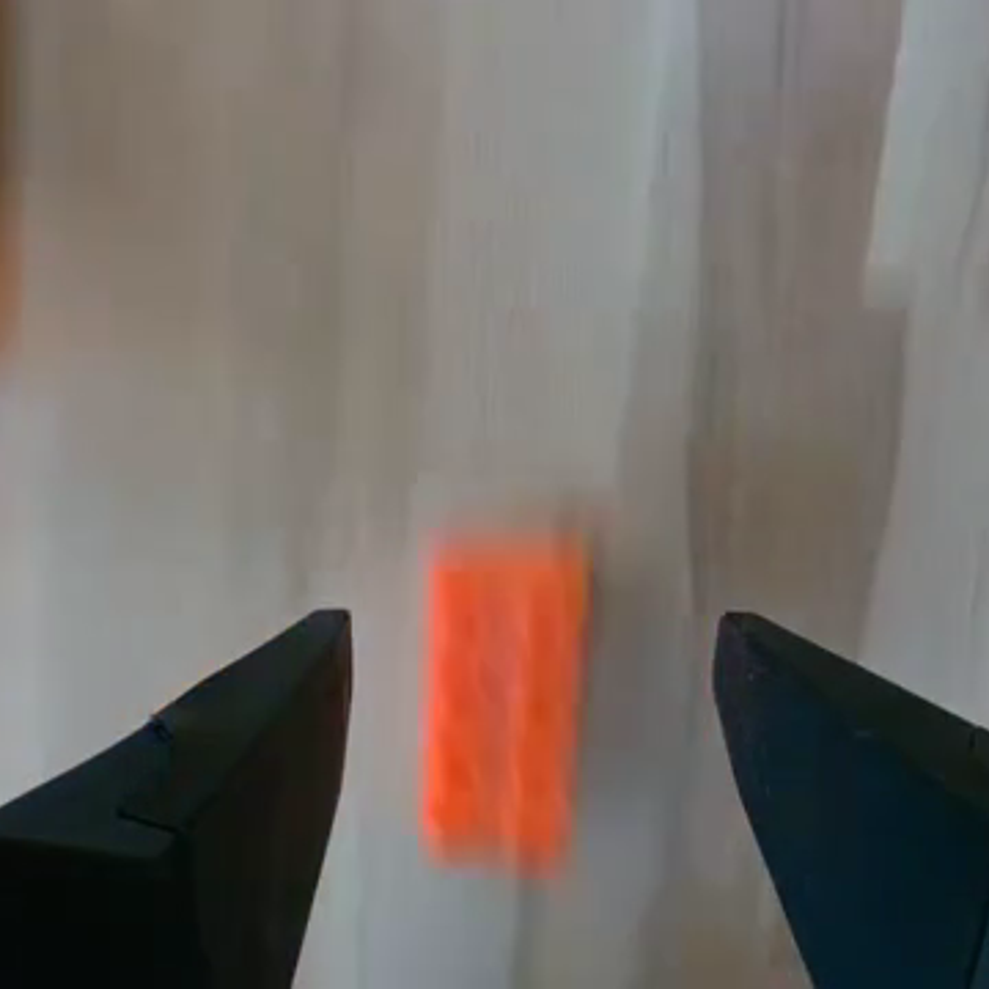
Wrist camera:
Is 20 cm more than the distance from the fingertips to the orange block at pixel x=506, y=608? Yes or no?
Yes.

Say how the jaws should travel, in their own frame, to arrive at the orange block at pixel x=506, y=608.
Left 0.3 cm; down 2.7 cm; forward 6.7 cm.

